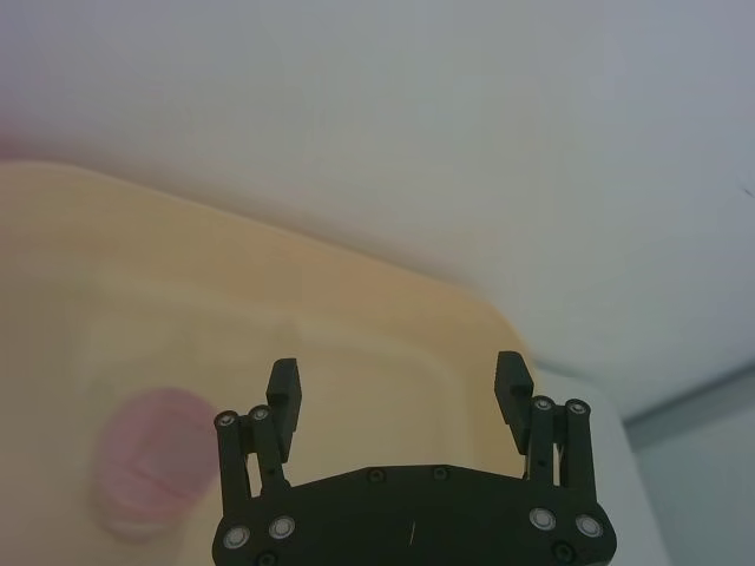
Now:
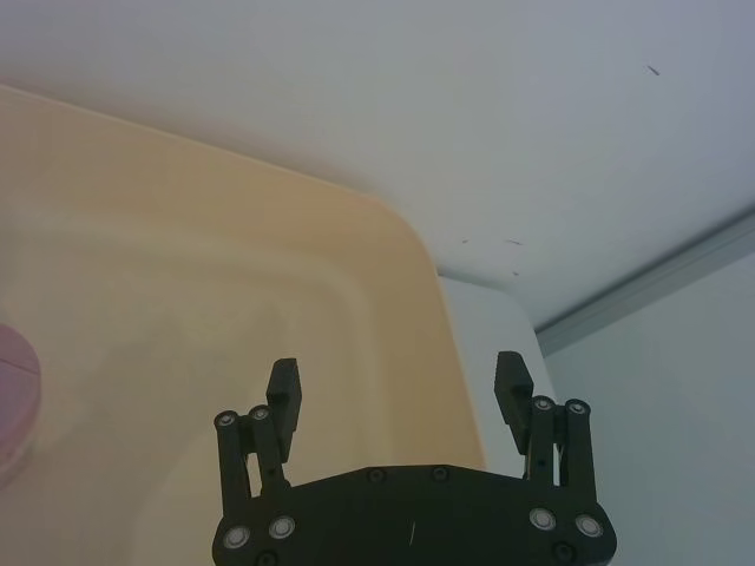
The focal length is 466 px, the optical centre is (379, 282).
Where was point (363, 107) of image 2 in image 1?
[478, 228]
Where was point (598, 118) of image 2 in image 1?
[694, 238]
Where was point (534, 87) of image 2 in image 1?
[633, 214]
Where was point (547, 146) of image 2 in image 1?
[643, 261]
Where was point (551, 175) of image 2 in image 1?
[646, 285]
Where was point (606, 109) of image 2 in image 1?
[702, 231]
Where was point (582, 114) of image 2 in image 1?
[677, 235]
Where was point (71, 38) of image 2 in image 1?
[258, 175]
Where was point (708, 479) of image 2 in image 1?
out of view
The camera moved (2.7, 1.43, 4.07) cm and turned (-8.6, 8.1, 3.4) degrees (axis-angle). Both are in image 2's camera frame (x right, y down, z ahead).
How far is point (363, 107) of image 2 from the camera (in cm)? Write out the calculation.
Same point in image 1: (478, 228)
Lens distortion: small
Without the rotation = (478, 228) rotated by (8.6, -8.1, -3.4) degrees = (407, 153)
Parallax in y = 153 - 107 = 46 px
Pixels from centre = 153 - 282 = -129 px
Depth = (focal length * move down - pixels from centre * move ahead) / parallax = (466 * 1.43 - (-129) * 4.07) / 46 = (666.38 - (-525.03)) / 46 = 1191.41 / 46 = 25.9 cm
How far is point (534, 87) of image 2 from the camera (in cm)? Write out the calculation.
Same point in image 1: (633, 214)
Lens distortion: small
Without the rotation = (633, 214) rotated by (8.6, -8.1, -3.4) degrees = (554, 134)
Parallax in y = 134 - 87 = 47 px
Pixels from centre = 134 - 282 = -148 px
Depth = (focal length * move down - pixels from centre * move ahead) / parallax = (466 * 1.43 - (-148) * 4.07) / 47 = (666.38 - (-602.36)) / 47 = 1268.74 / 47 = 27.0 cm
